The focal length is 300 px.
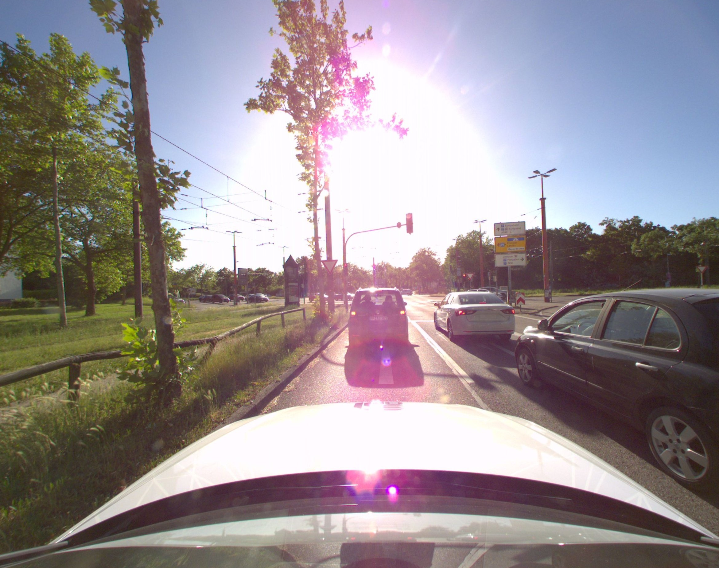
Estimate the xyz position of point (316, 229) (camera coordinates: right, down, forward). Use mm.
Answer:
(-1786, -2252, 12643)

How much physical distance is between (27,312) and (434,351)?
1724 inches

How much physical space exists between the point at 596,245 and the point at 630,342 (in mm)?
74293

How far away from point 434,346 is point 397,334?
3.37 feet

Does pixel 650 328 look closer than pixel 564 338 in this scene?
Yes

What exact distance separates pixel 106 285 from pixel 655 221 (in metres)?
87.8

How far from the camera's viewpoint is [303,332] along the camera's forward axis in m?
9.03

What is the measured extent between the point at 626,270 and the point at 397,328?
235 feet

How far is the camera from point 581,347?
3.26m

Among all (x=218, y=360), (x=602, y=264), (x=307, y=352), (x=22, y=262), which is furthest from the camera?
(x=602, y=264)

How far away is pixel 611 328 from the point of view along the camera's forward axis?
3.16m

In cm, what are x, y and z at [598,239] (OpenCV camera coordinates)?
(4993, -912, 5976)

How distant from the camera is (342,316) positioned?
14.3 m

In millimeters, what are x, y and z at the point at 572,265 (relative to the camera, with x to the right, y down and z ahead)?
(42692, -3680, 57632)

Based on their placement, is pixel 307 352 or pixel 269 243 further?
pixel 269 243

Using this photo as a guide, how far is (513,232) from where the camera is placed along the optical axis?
848 inches

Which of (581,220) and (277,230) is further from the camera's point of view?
(581,220)

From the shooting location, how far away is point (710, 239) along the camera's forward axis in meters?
29.1

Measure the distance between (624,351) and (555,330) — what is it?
122 cm

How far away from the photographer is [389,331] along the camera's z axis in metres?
8.02

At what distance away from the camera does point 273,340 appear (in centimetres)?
778

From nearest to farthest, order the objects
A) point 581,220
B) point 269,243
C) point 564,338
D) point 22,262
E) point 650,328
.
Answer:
1. point 650,328
2. point 564,338
3. point 269,243
4. point 22,262
5. point 581,220

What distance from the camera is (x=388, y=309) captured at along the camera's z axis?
8.09 meters
